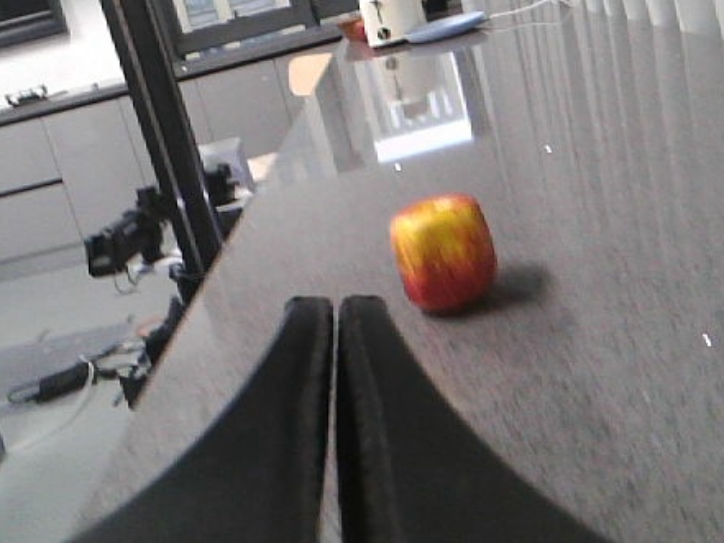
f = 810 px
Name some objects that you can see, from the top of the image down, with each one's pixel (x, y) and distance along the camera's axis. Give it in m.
blue plate: [447, 27], 2.138 m
red and yellow apple: [442, 246], 0.500 m

